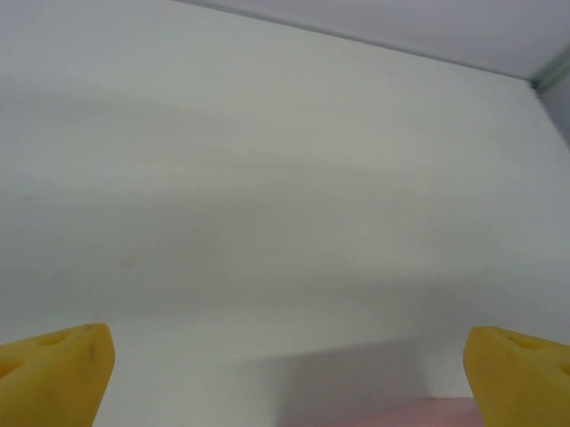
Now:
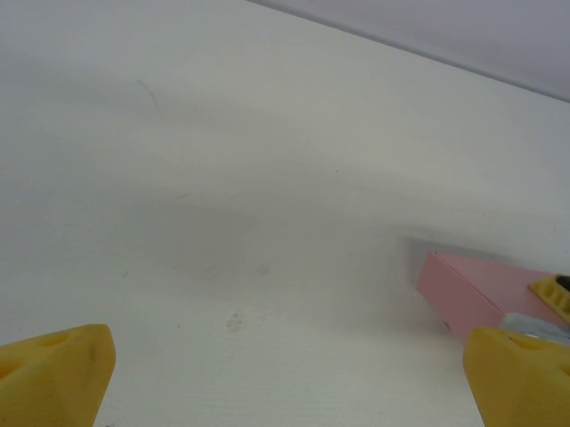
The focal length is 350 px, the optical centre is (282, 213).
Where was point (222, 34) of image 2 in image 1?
[68, 20]
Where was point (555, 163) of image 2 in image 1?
[433, 117]
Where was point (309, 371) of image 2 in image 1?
[183, 358]
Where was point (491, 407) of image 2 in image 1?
on the gripper
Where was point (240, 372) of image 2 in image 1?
hidden
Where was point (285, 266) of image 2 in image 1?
[151, 255]
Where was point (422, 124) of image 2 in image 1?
[299, 93]
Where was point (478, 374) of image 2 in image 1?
on the gripper
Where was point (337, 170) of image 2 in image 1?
[207, 149]
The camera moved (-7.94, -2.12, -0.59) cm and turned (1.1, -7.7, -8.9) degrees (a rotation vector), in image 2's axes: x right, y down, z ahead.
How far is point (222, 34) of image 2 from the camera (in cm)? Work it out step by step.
Match in image 1: (68, 20)
Lens distortion: small
Without the rotation = (68, 20) rotated by (-1.1, 7.7, 8.9) degrees = (158, 15)
Shift in x = 158 − 222 = -64 px
Pixels from centre = 158 − 282 = -124 px
Depth = (focal length × move right − pixels from centre × move ahead) ÷ shift = (350 × (-7.94) − (-124) × (-0.59)) ÷ (-64) = (-2779 − 73.16) ÷ (-64) = -2852.16 ÷ (-64) = 44.6 cm
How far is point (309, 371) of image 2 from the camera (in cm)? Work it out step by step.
Match in image 1: (183, 358)
Lens distortion: small
Without the rotation = (183, 358) rotated by (-1.1, 7.7, 8.9) degrees = (211, 348)
Shift in x = 211 − 309 = -98 px
Pixels from centre = 211 − 282 = -71 px
Depth = (focal length × move right − pixels from centre × move ahead) ÷ shift = (350 × (-7.94) − (-71) × (-0.59)) ÷ (-98) = (-2779 − 41.89) ÷ (-98) = -2820.89 ÷ (-98) = 28.8 cm
